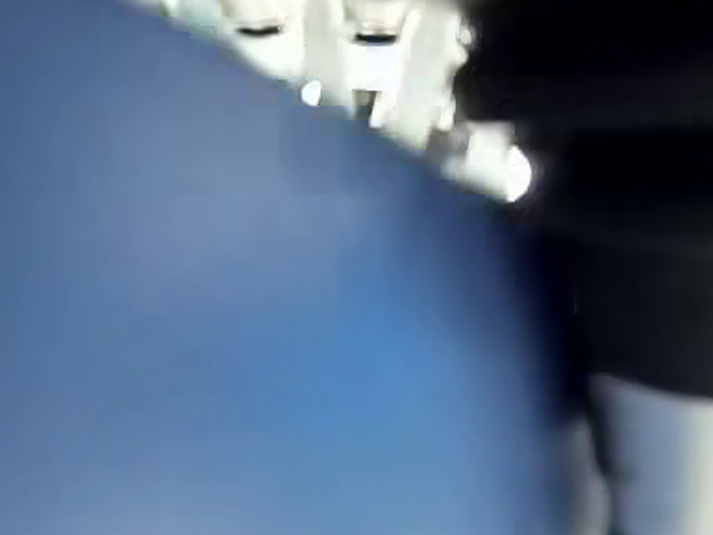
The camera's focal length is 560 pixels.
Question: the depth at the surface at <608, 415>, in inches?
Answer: I'd say 2.5 in.

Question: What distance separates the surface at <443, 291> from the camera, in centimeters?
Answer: 6.3 cm from the camera.

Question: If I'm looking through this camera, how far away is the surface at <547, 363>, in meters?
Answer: I'd say 0.075 m.

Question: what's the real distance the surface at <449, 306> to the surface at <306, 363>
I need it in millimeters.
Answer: 20 mm or so.

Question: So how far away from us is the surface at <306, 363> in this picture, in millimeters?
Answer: I'd estimate 52 mm.

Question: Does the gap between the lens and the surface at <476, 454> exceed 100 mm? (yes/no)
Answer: No

